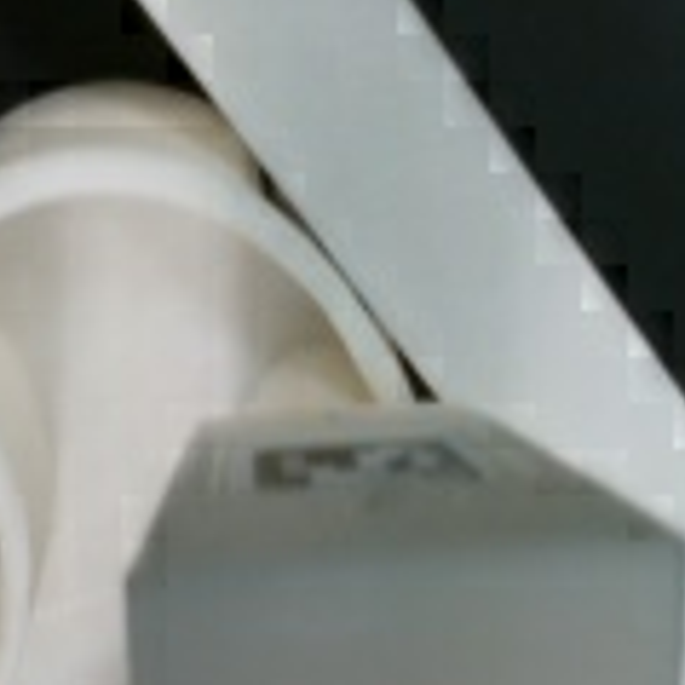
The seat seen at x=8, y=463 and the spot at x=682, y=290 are 11.0 cm apart.
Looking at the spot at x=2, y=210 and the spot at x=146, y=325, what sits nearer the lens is the spot at x=2, y=210.
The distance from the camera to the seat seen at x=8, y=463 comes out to 12.0 cm.
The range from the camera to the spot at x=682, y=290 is 15.8 cm.
